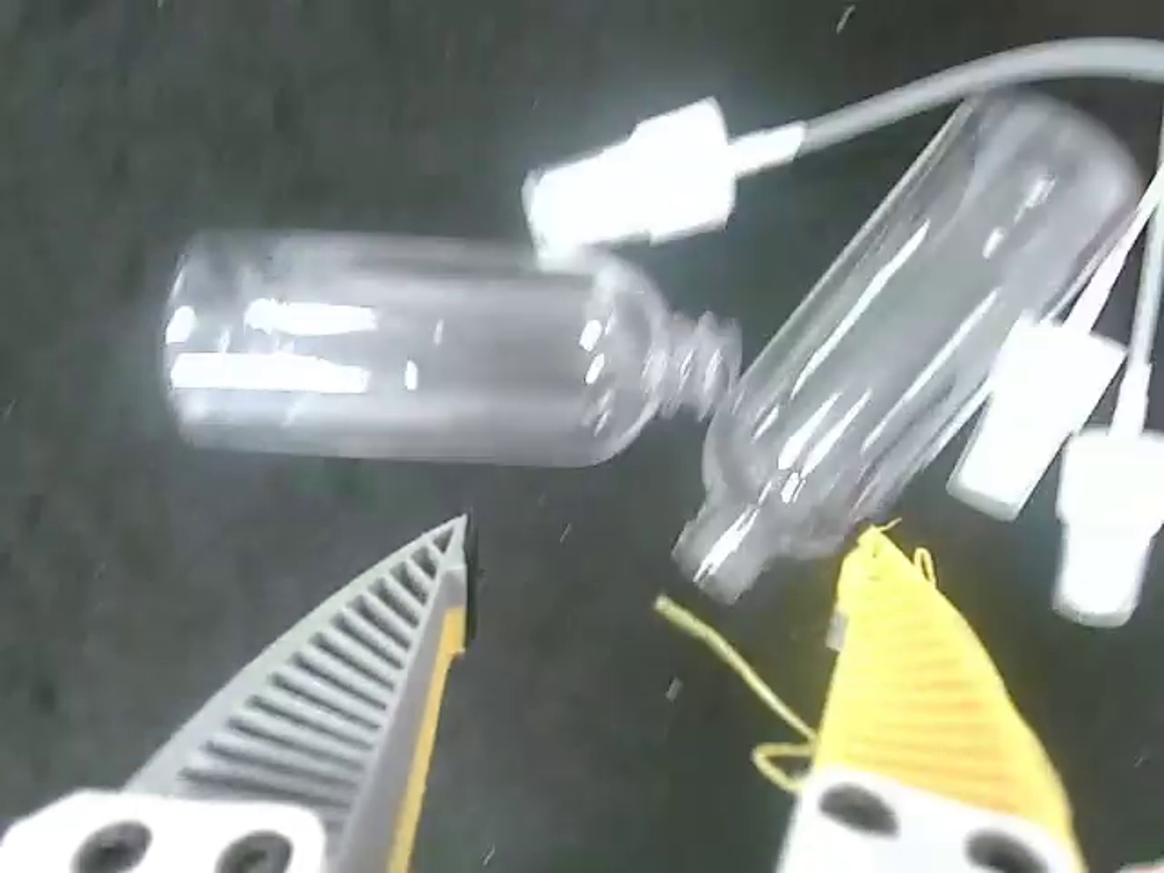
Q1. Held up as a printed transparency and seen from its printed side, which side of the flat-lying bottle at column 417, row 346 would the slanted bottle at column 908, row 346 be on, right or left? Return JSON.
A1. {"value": "right"}

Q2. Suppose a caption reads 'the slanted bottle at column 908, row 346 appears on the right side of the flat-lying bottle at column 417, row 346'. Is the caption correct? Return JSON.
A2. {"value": "yes"}

